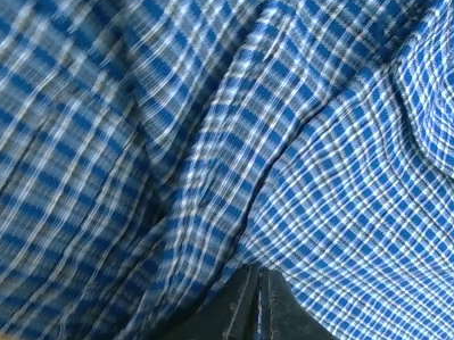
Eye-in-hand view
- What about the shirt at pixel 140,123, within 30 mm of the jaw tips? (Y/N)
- N
